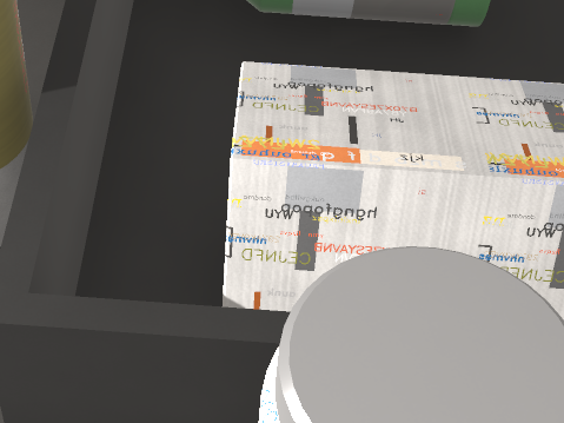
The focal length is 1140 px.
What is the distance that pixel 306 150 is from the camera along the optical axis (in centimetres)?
35.4

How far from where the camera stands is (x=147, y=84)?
1.632 ft

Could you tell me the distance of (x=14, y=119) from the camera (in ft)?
1.320

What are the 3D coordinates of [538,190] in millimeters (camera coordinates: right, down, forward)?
(78, -6, 351)

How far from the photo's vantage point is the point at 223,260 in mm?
435

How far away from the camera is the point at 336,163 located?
0.349 m

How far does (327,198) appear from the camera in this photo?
0.354 m

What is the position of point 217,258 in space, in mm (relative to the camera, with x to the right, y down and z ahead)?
(-25, 18, 436)

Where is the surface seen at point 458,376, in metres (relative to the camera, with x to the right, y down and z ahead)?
(0.035, 0.033, 0.228)

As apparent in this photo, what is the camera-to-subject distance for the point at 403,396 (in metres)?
0.224

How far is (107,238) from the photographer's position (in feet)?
1.441

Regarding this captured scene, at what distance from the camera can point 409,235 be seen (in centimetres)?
36.0
